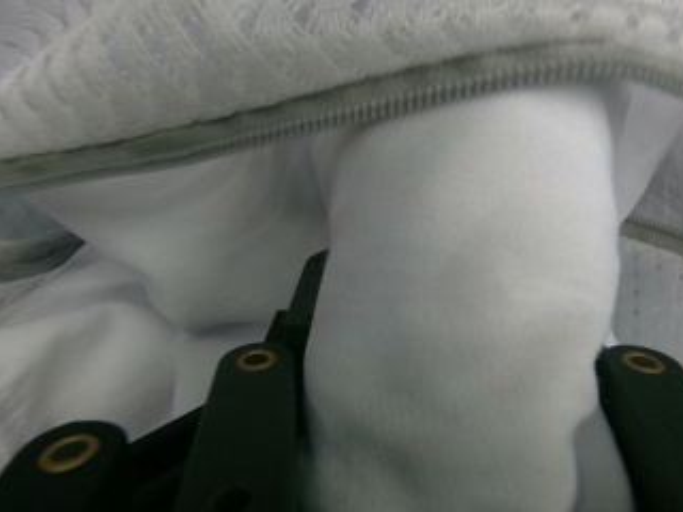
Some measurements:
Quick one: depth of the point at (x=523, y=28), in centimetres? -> Approximately 6.3 centimetres.
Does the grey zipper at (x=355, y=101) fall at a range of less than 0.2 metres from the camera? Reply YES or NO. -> YES
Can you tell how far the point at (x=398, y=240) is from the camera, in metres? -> Depth: 0.068 metres.
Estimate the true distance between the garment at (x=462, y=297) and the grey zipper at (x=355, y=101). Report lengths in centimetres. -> About 3.5 centimetres.
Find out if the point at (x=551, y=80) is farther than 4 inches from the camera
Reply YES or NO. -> NO
